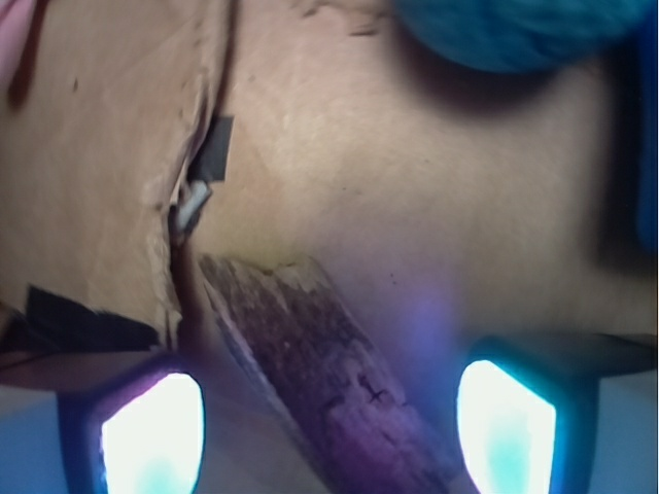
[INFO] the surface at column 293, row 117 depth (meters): 0.067
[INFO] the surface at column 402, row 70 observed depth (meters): 0.062
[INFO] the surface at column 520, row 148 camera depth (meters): 0.060
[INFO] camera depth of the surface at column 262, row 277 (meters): 0.065
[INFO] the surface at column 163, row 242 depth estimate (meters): 0.069
